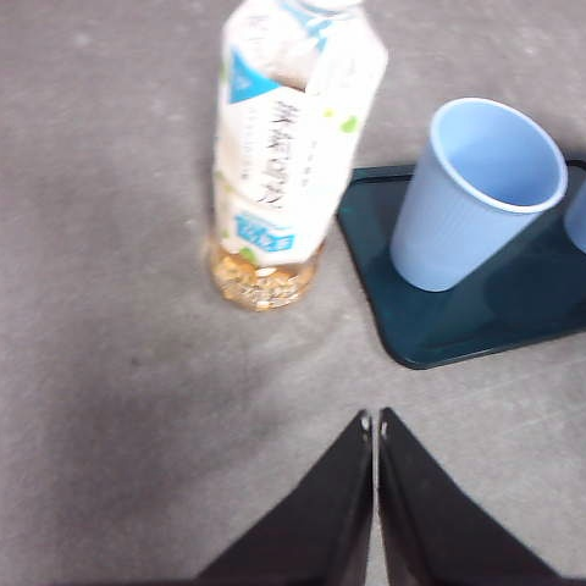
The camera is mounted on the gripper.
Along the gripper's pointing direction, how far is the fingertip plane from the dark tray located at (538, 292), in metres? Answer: roughly 0.294 metres
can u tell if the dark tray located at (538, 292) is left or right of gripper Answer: right
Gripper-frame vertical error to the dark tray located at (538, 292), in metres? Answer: 0.077 metres down
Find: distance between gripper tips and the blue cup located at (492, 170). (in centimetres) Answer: roughly 28.1 centimetres
